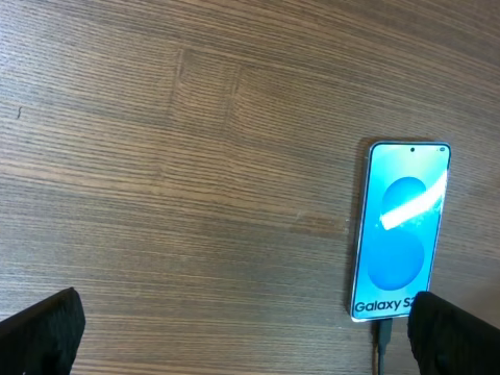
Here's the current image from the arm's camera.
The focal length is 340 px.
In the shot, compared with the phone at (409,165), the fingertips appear lower.
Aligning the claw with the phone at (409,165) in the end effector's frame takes 118 millimetres right and 23 millimetres down.
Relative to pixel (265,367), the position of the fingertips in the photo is higher.
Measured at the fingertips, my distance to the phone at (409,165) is 202 millimetres.
